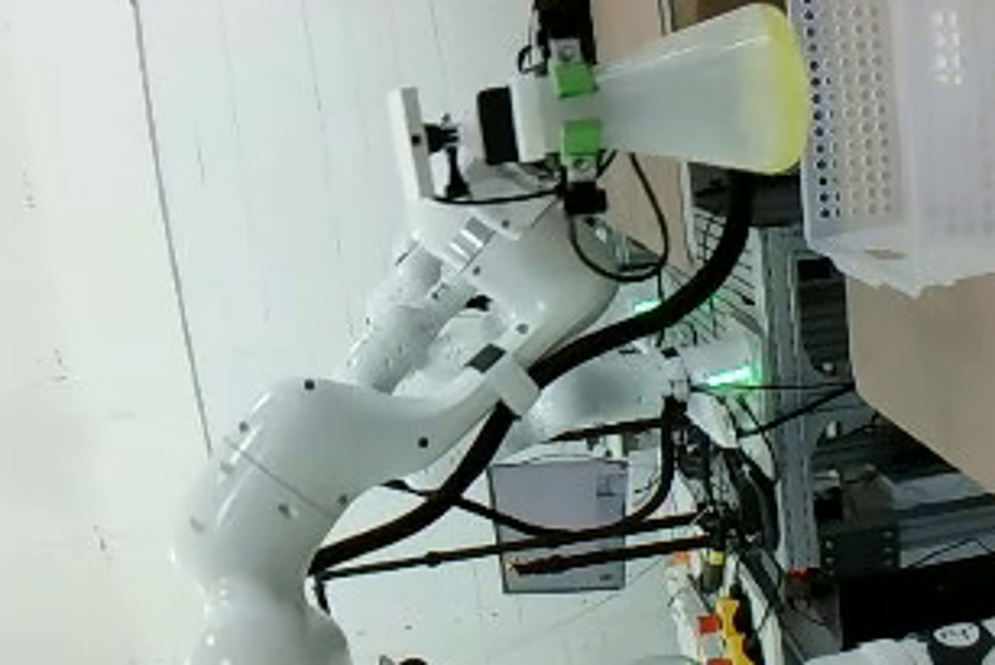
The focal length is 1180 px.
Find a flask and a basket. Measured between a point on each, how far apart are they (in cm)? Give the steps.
Flask: at (698, 92), depth ≈ 65.9 cm
Basket: at (905, 30), depth ≈ 59.7 cm
Gap across the image ≈ 11.1 cm
Depth gap = 65.9 - 59.7 = 6.2 cm
Distance = √(gap across the image² + depth gap²) = √(11.1² + 6.2²) = 12.7 cm
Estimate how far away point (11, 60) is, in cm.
372.5
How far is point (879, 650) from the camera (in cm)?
87.1
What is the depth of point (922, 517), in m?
2.020
